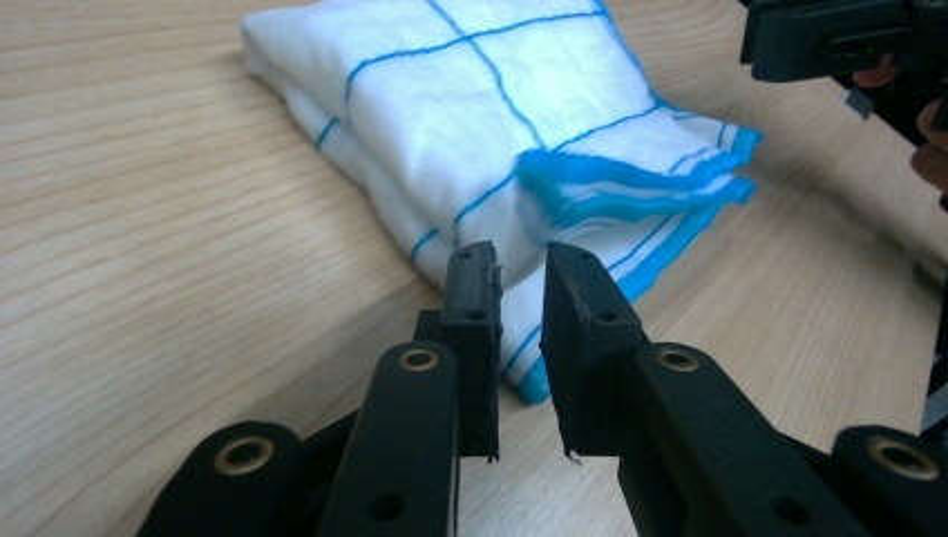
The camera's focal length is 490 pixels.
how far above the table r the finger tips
0.020 meters
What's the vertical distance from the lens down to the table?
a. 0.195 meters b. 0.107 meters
b. 0.107 meters
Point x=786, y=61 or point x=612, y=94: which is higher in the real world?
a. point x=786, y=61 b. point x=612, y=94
a. point x=786, y=61
